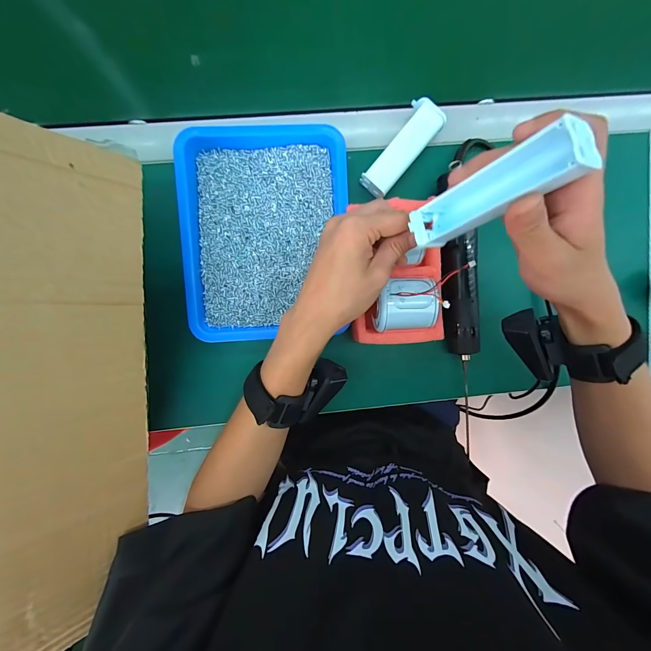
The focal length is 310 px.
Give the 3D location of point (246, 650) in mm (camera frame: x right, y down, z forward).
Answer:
(-47, 192, 185)

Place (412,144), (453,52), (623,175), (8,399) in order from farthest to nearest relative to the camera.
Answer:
1. (453,52)
2. (623,175)
3. (412,144)
4. (8,399)

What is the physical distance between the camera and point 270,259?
344mm

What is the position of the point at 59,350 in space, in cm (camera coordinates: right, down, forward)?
(-19.1, 1.8, 22.6)

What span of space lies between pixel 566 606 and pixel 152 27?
104.2cm

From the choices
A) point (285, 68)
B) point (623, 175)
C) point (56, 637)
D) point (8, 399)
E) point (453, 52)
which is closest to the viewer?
point (8, 399)

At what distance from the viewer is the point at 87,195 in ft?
0.732

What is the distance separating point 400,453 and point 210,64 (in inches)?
36.87

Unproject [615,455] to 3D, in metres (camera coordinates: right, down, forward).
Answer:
(0.254, 0.114, 0.275)

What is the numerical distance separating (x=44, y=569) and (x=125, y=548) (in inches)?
1.94

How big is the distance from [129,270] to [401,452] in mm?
366

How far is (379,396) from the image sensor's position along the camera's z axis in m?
0.391

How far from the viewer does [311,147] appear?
335 mm

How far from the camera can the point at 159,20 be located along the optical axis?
645 millimetres

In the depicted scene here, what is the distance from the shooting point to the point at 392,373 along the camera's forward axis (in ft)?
1.299

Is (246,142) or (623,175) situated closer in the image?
(246,142)

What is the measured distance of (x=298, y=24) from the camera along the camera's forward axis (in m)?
0.813

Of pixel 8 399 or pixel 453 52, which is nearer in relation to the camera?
pixel 8 399

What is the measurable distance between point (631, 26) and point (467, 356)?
177.4 centimetres

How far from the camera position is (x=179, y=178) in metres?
0.319

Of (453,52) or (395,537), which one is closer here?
(395,537)

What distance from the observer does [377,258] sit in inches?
9.69

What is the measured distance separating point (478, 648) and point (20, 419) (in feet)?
1.062
